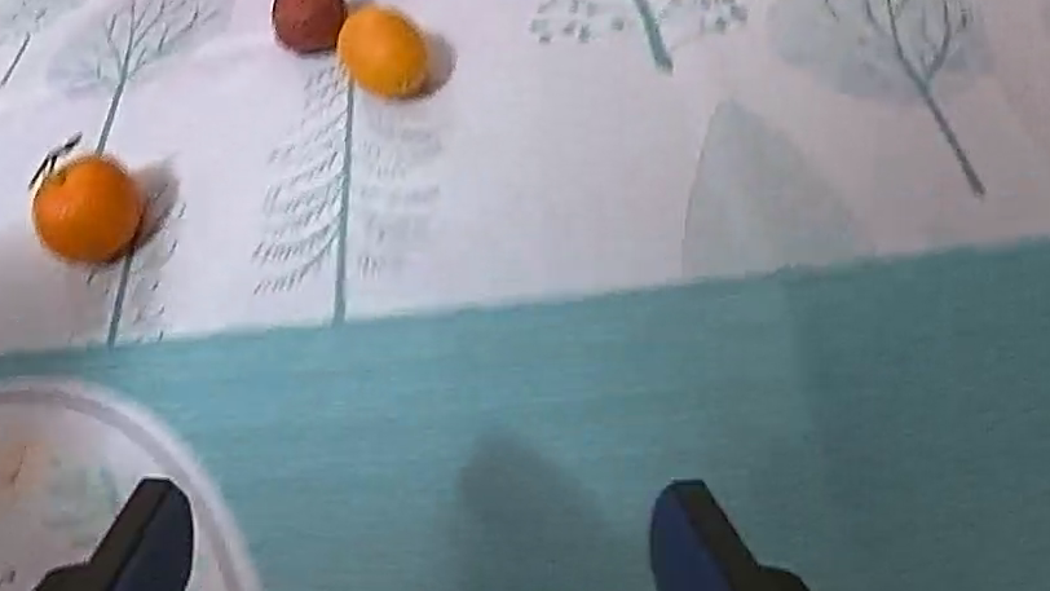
Could a parallel gripper set to 7 centimetres close around the smaller smooth yellow-orange fruit at (378,42)? Yes or no? Answer: Yes
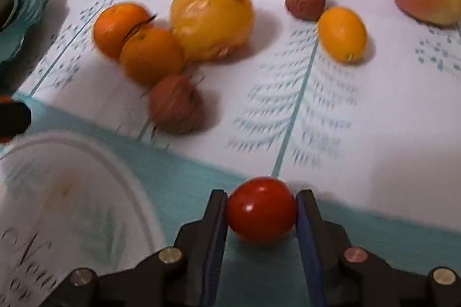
Could a parallel gripper set to 1 centimetre close around the tomato at (261,208)? Yes or no? Answer: No
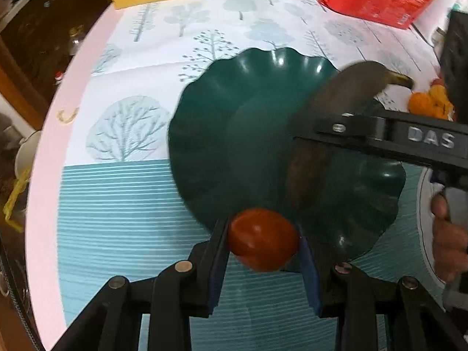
Could a parallel gripper set to 2 centimetres close around the red tomato at (262,239)? Yes or no? Answer: No
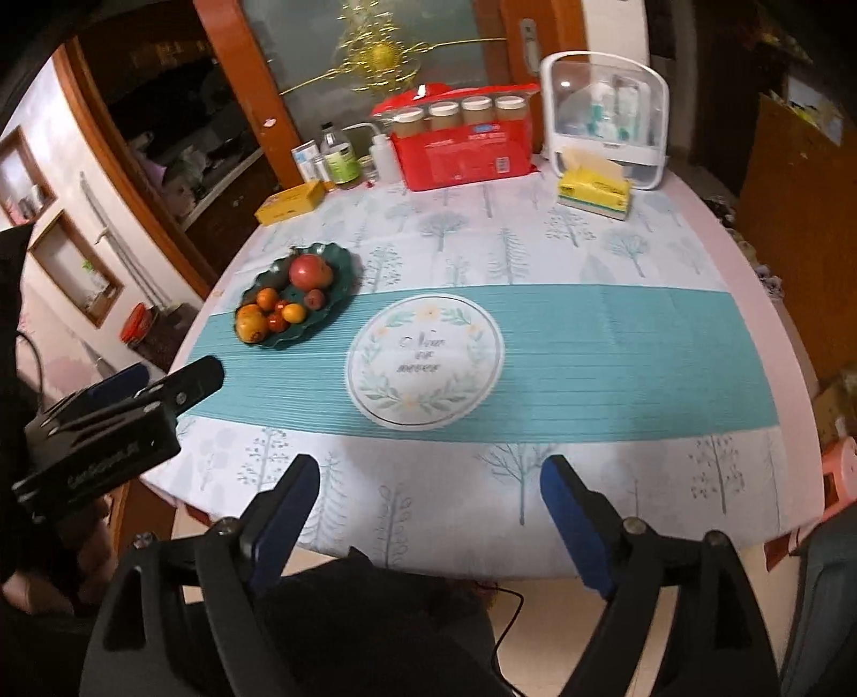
Could a parallel gripper set to 10 centimetres close around the plate at (429,356)? Yes or no? Answer: No
